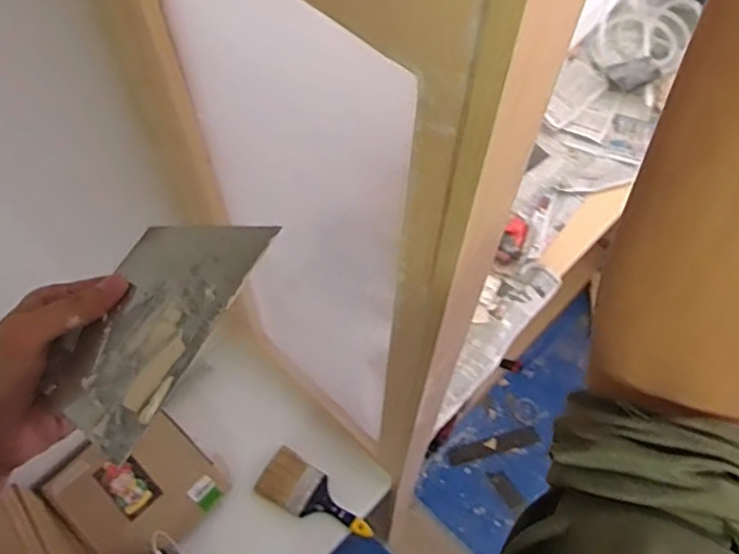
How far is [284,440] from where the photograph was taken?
1.43 m

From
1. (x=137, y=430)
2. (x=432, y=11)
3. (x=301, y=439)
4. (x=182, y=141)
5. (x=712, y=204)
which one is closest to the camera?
(x=712, y=204)

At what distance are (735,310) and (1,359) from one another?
1.148ft

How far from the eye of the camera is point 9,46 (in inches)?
32.31

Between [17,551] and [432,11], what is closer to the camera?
[432,11]

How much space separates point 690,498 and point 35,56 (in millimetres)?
909

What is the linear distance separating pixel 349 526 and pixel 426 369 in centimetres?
72.1

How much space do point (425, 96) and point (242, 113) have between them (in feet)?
2.34

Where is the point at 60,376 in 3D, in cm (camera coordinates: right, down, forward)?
(-16.9, 5.5, 35.5)

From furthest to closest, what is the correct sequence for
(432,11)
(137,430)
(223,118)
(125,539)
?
(125,539)
(223,118)
(432,11)
(137,430)

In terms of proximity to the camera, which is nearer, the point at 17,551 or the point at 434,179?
the point at 434,179

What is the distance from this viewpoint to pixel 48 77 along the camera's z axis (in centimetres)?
88.3

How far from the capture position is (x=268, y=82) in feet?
3.50

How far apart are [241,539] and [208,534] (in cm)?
6.8

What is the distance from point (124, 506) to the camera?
1.28 m

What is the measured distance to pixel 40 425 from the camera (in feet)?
1.19

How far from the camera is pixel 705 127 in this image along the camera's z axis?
9.48 inches

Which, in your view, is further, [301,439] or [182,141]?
[301,439]

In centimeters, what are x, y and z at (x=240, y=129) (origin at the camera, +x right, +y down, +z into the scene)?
(-21.9, -25.0, 111.0)

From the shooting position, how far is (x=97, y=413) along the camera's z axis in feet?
1.06

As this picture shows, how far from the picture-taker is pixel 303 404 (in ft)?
4.73

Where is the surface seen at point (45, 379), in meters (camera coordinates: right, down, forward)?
(-0.178, 0.056, 0.355)

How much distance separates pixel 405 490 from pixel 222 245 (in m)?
1.16
